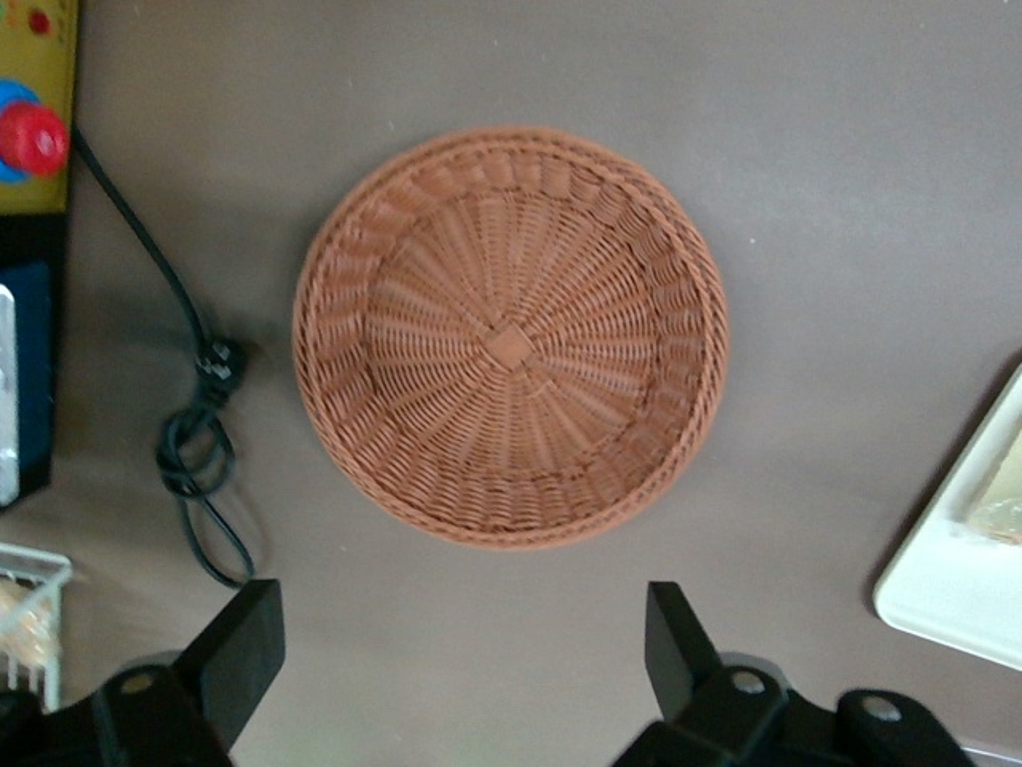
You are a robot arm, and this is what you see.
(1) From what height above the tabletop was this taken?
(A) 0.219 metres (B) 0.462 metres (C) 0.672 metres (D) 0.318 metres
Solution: B
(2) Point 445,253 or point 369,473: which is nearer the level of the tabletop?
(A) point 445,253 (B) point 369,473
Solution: A
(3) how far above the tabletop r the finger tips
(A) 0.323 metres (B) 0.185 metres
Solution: A
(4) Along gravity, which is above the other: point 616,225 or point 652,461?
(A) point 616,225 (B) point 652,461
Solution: B
